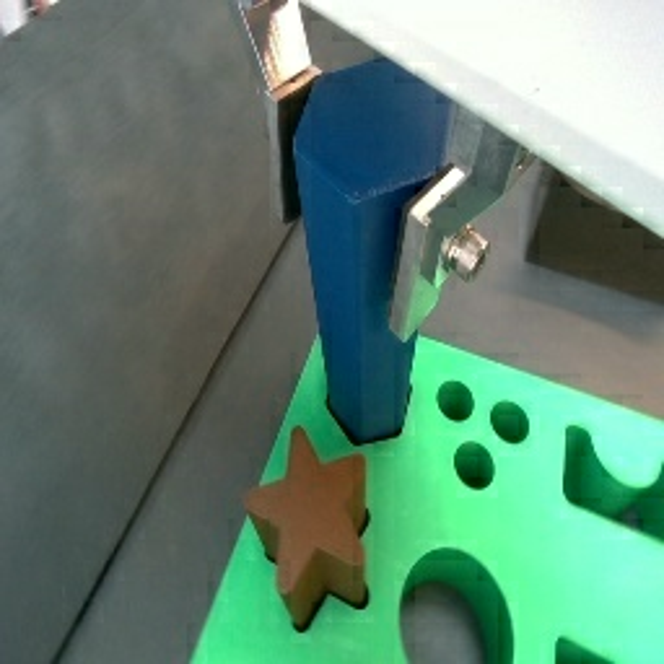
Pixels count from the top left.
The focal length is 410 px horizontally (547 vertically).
Q: Would you say the point at (411,608) or the point at (468,299) is farther from the camera?
A: point at (468,299)
Q: How much more remote from the camera is the point at (201,569) than the point at (333,112) (cm)? Number only.
A: 12.1
Q: Is the point at (372,545) nearer to the camera than the point at (118,265), or the other way round?
A: point at (372,545)
Q: From this vantage point, how far off is the point at (97,470) (cm)? Number only.
A: 25.8
Q: Distance, the point at (118,265) to the point at (97,470) (cm)? Number only.
A: 10.4
